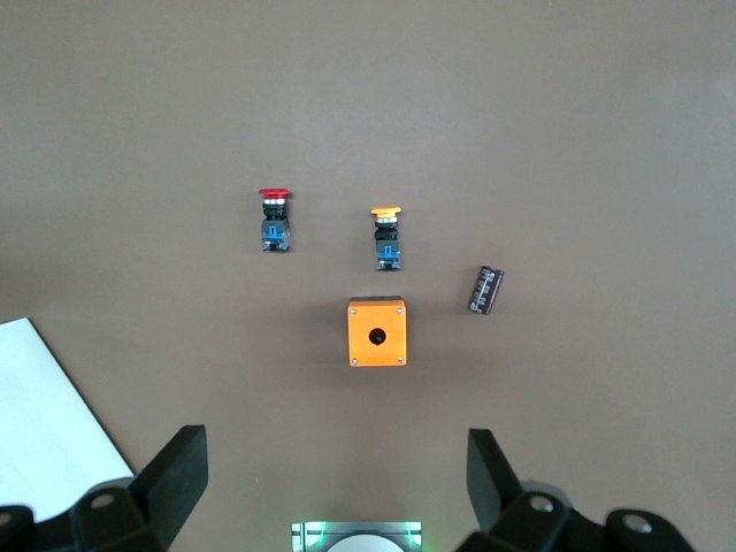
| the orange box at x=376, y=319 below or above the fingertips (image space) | above |
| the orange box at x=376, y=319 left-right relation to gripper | right |
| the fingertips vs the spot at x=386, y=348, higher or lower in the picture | lower |
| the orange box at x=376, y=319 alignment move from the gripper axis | right: 0.8 in, then down: 1.4 in |
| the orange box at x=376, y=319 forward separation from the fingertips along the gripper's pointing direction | 15.3 in |
